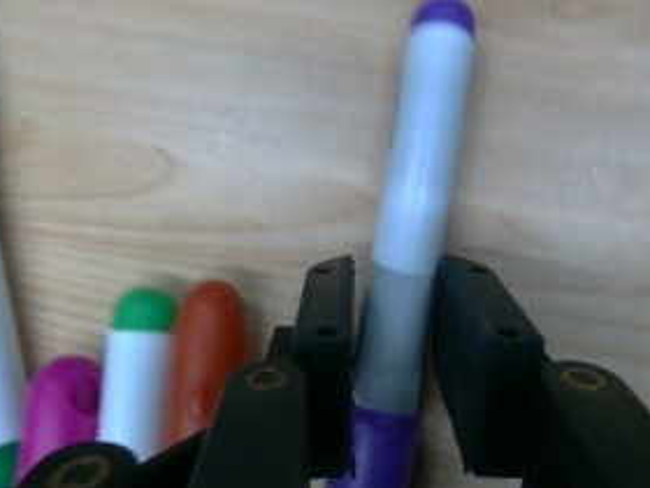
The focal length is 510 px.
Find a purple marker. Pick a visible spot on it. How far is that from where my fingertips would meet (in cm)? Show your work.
Where the fingertips would meet: pixel (385, 308), depth ~ 11.2 cm
Purple marker: pixel (63, 398), depth ~ 10.7 cm
Forward = object depth - fingertip depth = 10.7 - 11.2 = -0.5 cm
Right of the fingertips ~ -6.9 cm
Down from the fingertips ~ 1.9 cm
Total distance = sqrt(forward**2 + right**2 + down**2) = sqrt((-0.5)**2 + (-6.9)**2 + 1.9**2) = 7.2 cm
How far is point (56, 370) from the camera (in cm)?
10.8
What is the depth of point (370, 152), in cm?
11.9
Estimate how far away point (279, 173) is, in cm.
12.1
